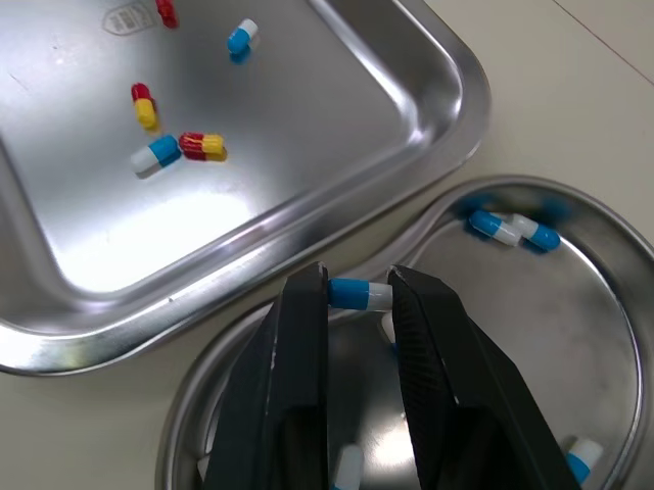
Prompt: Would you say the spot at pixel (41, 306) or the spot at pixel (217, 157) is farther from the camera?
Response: spot at pixel (217, 157)

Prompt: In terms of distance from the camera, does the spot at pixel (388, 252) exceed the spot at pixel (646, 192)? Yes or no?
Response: no

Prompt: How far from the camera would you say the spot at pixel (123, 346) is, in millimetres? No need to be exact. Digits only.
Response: 114

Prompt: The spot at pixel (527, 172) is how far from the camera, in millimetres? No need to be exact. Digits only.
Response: 185

